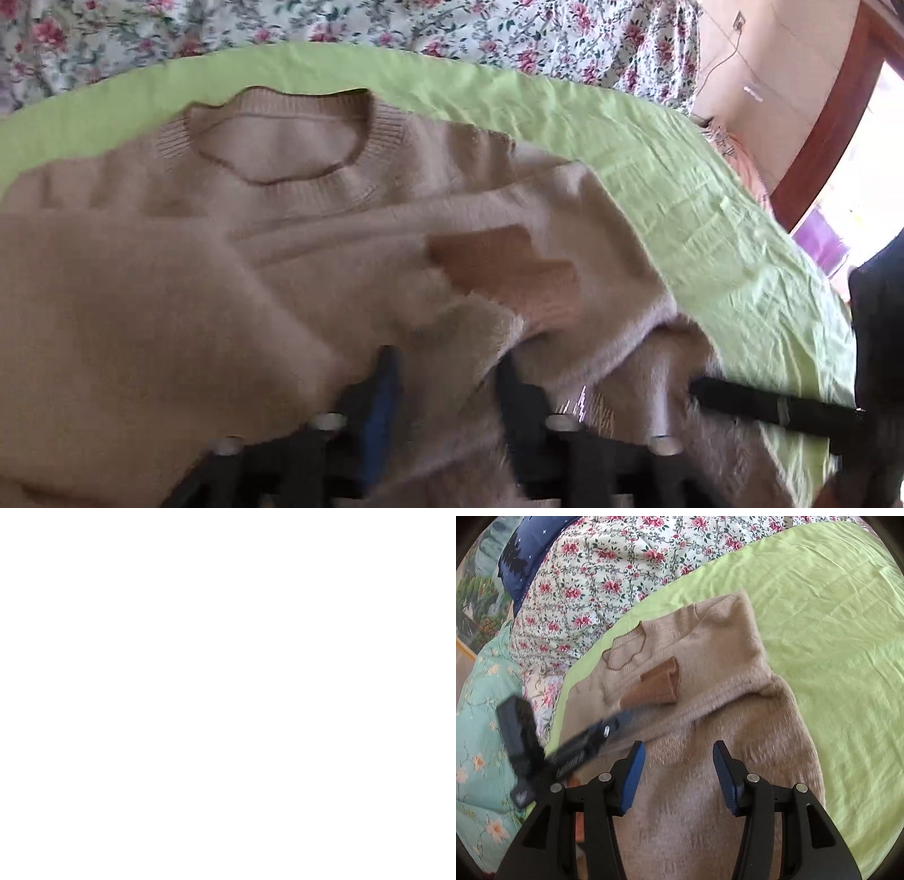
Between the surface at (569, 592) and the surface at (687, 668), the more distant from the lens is the surface at (569, 592).
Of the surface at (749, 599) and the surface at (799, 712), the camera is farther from the surface at (749, 599).
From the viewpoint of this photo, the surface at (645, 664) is 283 mm away.
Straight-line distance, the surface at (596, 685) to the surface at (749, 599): 357 mm.
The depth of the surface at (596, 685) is 371 mm.
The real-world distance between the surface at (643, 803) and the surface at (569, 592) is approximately 521 mm.
